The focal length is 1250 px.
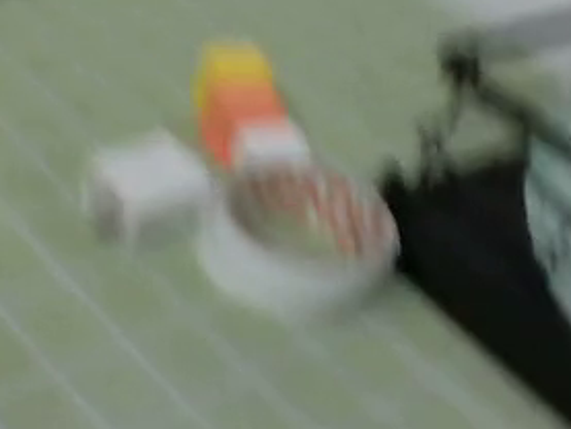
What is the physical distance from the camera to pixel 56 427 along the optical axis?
52.7 cm

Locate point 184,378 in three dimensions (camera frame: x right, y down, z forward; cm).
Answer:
(-4.6, 7.4, 56.5)

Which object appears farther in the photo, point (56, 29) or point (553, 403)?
point (56, 29)

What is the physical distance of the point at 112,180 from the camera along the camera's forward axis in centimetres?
62.3

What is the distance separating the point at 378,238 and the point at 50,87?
21.6 cm

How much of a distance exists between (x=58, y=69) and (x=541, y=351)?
316mm

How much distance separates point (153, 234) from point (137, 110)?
108mm

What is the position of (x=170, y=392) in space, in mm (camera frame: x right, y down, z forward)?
(-51, 80, 557)

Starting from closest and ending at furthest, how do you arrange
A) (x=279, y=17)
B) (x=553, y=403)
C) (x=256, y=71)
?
(x=553, y=403), (x=256, y=71), (x=279, y=17)

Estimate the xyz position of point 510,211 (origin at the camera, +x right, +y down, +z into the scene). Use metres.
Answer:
(0.119, -0.002, 0.681)

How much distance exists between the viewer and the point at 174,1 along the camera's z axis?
2.660 feet

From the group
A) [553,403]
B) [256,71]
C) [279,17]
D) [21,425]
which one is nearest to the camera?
[21,425]

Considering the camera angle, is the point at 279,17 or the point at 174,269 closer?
the point at 174,269

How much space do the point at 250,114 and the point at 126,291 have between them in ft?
0.459

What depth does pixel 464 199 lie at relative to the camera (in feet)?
2.225

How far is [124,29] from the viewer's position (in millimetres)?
771

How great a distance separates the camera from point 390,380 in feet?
1.953

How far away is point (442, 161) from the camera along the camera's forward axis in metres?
0.720

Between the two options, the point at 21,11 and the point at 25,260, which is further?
the point at 21,11

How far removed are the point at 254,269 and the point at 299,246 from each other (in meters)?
0.055

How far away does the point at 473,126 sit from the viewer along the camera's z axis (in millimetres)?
775

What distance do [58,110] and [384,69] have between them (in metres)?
0.221

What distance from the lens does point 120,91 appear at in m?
0.721
